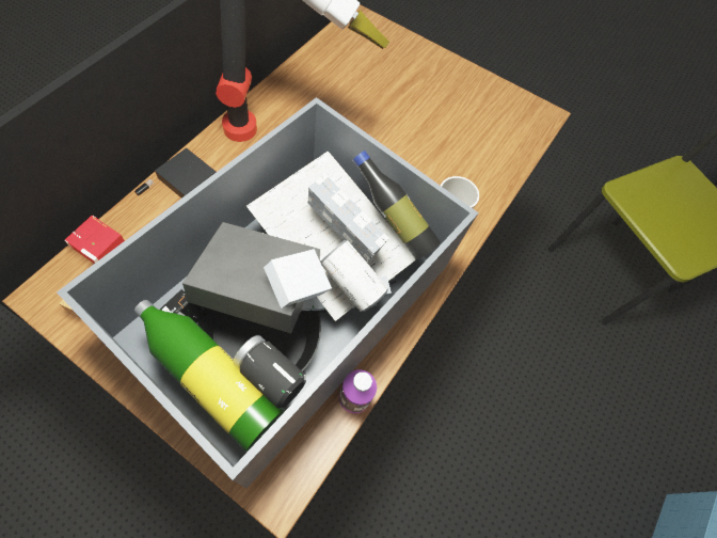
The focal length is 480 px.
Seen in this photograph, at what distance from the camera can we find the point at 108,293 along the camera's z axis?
81.4 centimetres

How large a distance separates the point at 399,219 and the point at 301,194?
0.215 m

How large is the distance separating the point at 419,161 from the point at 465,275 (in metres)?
1.021

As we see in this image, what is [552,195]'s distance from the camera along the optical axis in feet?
7.887

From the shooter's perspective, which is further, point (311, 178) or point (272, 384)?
point (311, 178)

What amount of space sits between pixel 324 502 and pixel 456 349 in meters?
0.768

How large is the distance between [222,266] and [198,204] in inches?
4.93

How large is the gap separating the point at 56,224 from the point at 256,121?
530mm

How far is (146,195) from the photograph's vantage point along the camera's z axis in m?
1.078

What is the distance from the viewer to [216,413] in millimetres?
748

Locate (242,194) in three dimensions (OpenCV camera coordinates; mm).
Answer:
(-235, -151, 966)

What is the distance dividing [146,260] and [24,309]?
31.4 cm

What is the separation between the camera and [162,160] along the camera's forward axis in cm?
119.9

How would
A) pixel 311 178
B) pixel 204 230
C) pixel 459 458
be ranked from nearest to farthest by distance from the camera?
1. pixel 204 230
2. pixel 311 178
3. pixel 459 458

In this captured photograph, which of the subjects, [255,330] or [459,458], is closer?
[255,330]

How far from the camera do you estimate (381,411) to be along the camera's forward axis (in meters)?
1.827

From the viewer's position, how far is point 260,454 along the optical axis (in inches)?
27.18

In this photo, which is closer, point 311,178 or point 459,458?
point 311,178

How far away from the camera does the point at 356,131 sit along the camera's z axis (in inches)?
37.23

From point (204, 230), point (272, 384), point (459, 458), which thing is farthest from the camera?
point (459, 458)

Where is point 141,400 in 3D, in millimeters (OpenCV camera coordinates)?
(-405, 246, 874)

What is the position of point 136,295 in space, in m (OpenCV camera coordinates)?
(-0.421, 0.050, 0.887)

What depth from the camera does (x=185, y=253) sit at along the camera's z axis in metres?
0.933
